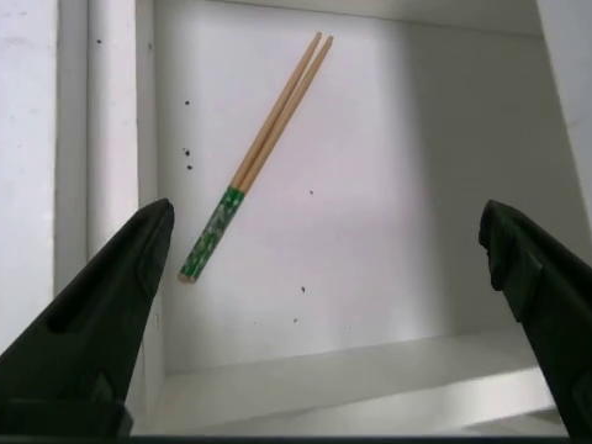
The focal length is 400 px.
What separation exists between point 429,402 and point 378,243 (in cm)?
16.7

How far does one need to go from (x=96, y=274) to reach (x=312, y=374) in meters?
0.16

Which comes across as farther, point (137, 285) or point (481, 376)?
point (481, 376)

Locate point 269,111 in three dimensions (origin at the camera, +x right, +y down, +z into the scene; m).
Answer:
(-0.021, -0.088, 0.318)

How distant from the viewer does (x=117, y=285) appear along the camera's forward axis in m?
0.09

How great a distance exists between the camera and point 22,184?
0.11 metres

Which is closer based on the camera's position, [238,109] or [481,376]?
[481,376]

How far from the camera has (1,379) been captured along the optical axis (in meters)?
0.06

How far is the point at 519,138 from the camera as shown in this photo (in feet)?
1.20

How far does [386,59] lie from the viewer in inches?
13.82

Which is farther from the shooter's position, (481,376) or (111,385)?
(481,376)

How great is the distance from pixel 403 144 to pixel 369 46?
0.09 m

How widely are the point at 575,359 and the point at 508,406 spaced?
0.352 ft

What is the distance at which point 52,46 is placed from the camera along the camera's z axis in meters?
0.12

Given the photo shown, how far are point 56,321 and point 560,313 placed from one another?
101 millimetres

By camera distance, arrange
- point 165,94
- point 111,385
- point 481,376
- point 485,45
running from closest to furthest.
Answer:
point 111,385 < point 481,376 < point 165,94 < point 485,45

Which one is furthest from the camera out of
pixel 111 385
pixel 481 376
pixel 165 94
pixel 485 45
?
pixel 485 45

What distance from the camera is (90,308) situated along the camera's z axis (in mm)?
81

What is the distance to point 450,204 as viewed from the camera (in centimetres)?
33.9

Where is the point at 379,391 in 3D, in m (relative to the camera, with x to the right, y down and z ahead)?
(0.035, 0.071, 0.167)

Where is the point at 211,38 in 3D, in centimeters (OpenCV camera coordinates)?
(-6.8, -14.7, 32.0)

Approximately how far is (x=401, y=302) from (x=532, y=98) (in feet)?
0.79

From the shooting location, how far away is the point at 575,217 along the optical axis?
356 millimetres
